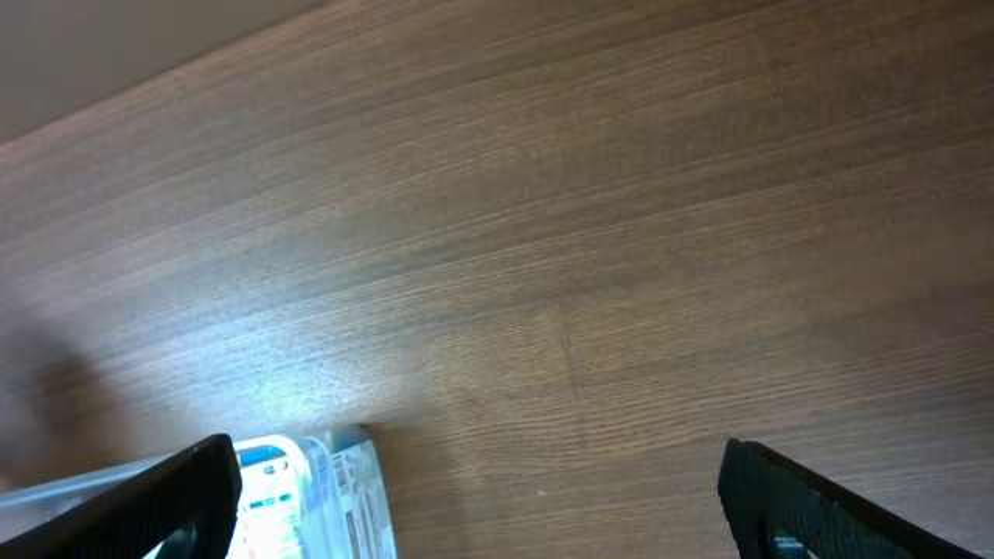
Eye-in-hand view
(1) how much sideways and how much vertical for the gripper to target the container @ column 312, row 502
Solution: 98 millimeters left, then 152 millimeters down.
(2) fingertips to the container @ column 312, row 502, forward component along the approach axis only?
Solution: Around 124 millimeters.
